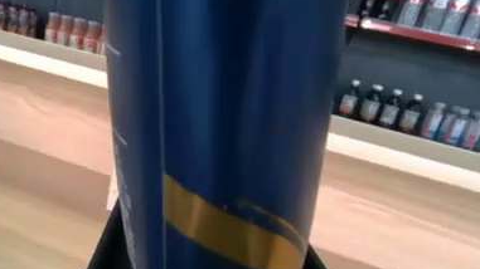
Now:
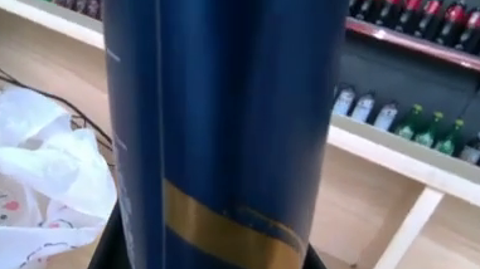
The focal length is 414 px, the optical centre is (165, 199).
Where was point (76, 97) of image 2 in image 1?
out of view
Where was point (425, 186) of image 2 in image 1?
hidden
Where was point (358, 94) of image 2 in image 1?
hidden
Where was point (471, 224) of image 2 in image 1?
hidden
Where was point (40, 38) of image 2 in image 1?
out of view
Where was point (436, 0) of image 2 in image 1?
out of view
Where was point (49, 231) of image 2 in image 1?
out of view
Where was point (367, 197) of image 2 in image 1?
hidden
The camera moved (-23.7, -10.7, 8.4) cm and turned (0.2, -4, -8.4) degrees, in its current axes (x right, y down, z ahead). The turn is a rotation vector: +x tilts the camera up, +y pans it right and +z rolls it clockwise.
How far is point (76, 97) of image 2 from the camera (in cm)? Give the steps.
Same point in image 1: out of view, so can't triangulate
Depth by eye ~ 67.8 cm
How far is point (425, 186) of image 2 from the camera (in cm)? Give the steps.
Same point in image 1: hidden, so can't triangulate
Depth by eye ~ 39.5 cm
